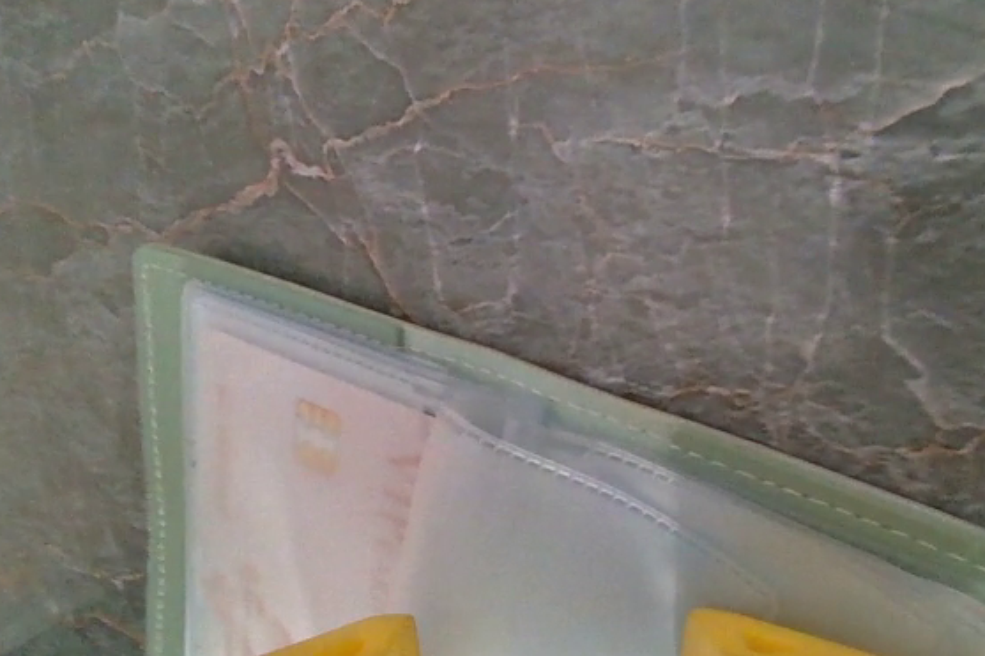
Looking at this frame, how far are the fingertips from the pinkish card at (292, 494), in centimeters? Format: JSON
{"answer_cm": 5.3}
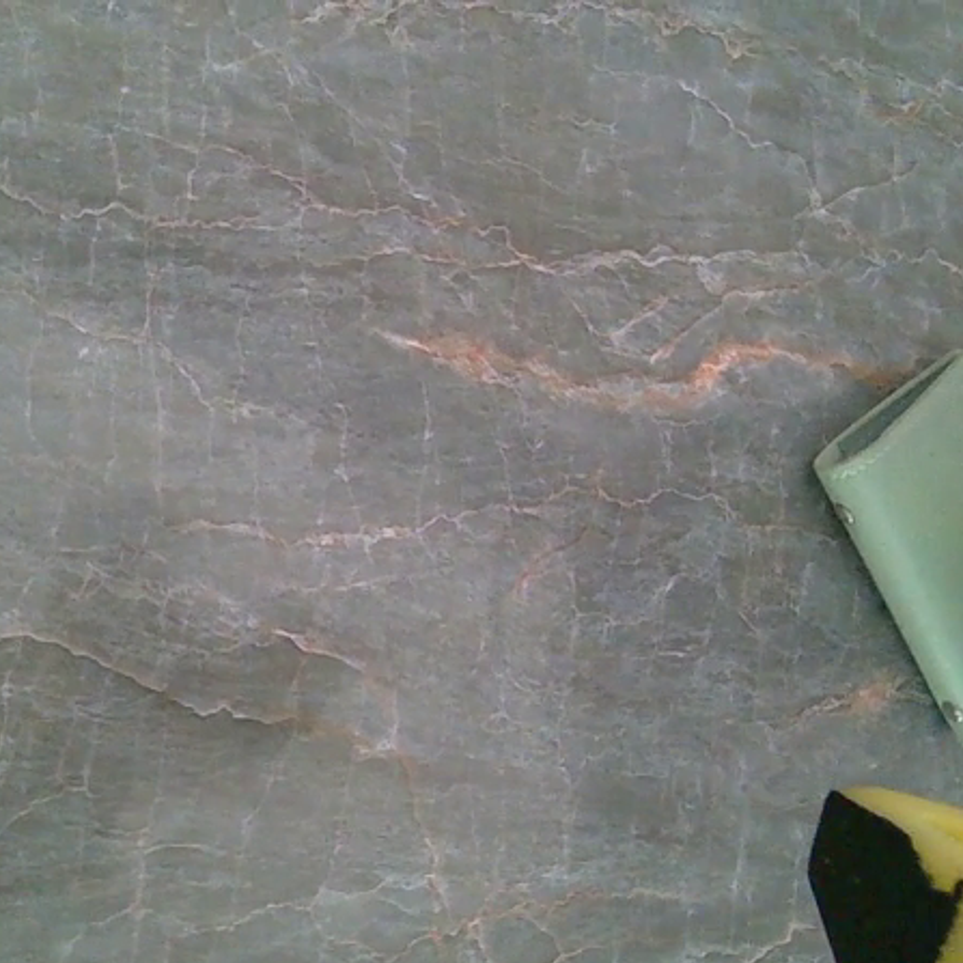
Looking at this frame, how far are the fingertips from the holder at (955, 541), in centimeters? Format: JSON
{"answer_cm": 22.8}
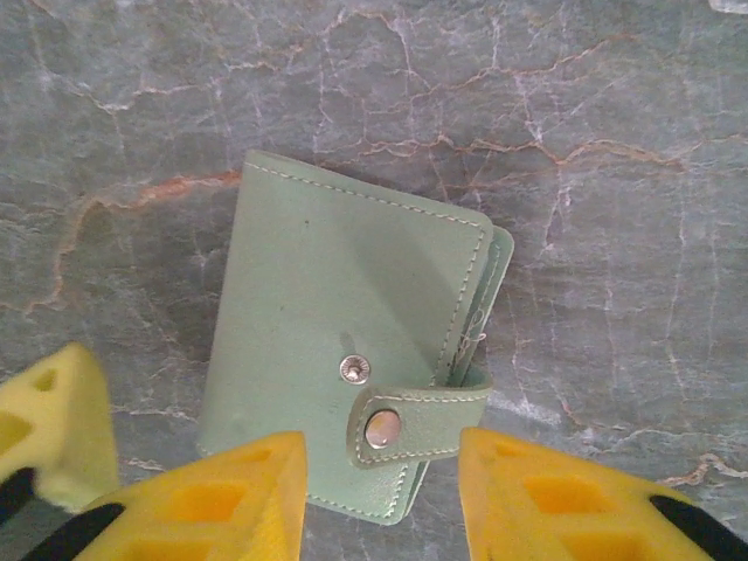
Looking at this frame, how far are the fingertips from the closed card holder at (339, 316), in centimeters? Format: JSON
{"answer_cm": 4.5}
